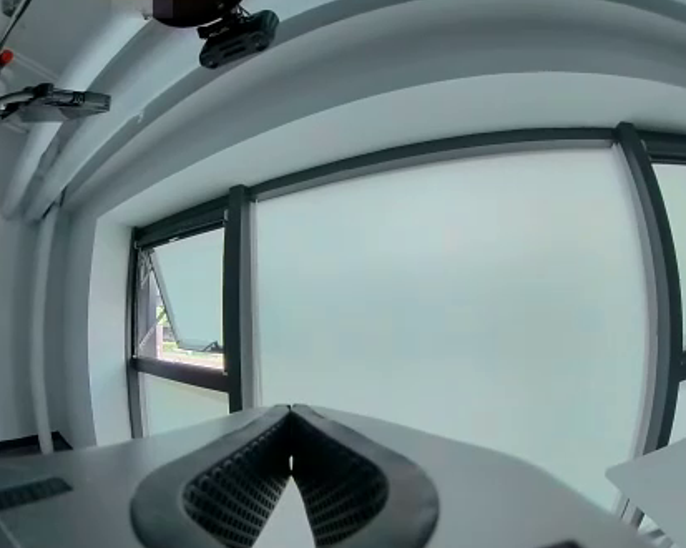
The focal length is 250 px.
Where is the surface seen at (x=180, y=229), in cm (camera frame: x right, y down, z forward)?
(-84.4, -23.9, 112.9)

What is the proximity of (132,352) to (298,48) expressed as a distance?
5.697 ft

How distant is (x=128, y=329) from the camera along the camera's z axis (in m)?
1.15

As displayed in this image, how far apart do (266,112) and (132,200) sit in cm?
82.4

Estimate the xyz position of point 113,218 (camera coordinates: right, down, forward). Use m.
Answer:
(-1.299, -0.337, 1.057)

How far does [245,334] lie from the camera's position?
0.94 meters

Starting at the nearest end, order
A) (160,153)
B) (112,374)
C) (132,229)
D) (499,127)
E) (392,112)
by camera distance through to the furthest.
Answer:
1. (392,112)
2. (499,127)
3. (160,153)
4. (112,374)
5. (132,229)

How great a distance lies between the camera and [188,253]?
125.1 cm

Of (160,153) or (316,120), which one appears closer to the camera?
(316,120)

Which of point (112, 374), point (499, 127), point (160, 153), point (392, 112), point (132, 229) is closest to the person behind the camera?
point (392, 112)

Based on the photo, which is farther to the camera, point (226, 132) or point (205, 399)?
point (205, 399)

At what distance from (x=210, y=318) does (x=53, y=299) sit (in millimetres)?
1317

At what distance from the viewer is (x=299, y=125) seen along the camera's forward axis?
2.267 ft

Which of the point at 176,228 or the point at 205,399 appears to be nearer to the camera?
the point at 205,399

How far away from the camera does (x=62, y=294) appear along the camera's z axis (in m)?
1.14

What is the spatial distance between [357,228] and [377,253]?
0.399ft

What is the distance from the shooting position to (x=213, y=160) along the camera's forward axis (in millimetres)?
785

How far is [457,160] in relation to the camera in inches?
34.08

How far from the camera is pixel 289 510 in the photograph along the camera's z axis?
0.81 meters

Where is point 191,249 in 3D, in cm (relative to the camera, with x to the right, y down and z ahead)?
(-83.8, -14.0, 123.5)

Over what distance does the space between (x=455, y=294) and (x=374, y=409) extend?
486 millimetres

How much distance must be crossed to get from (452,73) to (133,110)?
1.04 meters

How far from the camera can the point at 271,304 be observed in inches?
39.77
